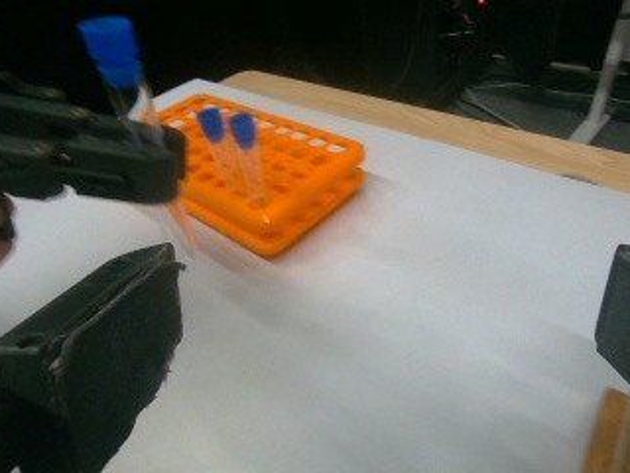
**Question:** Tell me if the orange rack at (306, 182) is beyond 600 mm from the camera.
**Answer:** no

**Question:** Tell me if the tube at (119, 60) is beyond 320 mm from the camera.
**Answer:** no

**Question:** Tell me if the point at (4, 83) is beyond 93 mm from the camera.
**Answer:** yes

